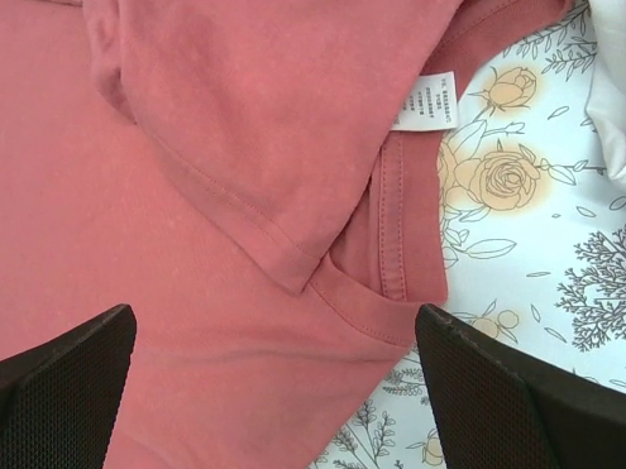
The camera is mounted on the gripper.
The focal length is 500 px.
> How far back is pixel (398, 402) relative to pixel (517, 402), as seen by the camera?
0.149 m
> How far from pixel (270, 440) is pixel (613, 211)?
0.192 m
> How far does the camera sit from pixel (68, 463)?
0.098 m
